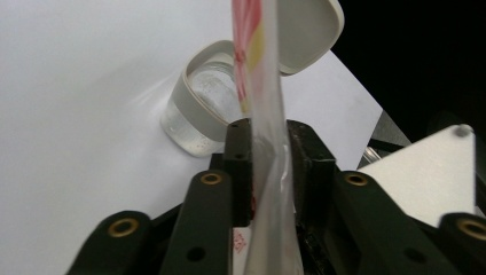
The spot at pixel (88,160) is 0.0 centimeters above the table.
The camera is 26.8 centimeters above the table.
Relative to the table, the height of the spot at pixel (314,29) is 15.3 centimeters.
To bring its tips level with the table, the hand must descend 17.6 centimeters.
